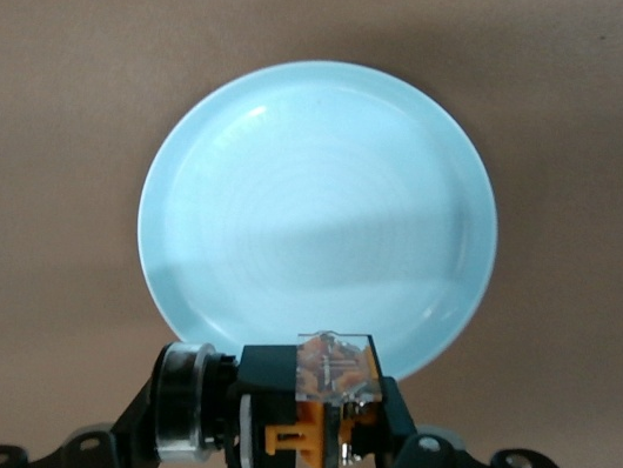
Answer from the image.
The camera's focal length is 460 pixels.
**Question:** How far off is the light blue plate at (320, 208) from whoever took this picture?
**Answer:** Approximately 9.6 in.

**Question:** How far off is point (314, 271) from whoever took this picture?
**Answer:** Approximately 10.1 in.

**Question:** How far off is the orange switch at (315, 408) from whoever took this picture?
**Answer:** Approximately 4.7 in.

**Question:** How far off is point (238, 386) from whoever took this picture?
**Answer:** Approximately 4.8 in.

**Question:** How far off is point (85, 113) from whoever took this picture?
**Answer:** Approximately 9.1 in.

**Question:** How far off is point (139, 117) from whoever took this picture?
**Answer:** Approximately 9.2 in.

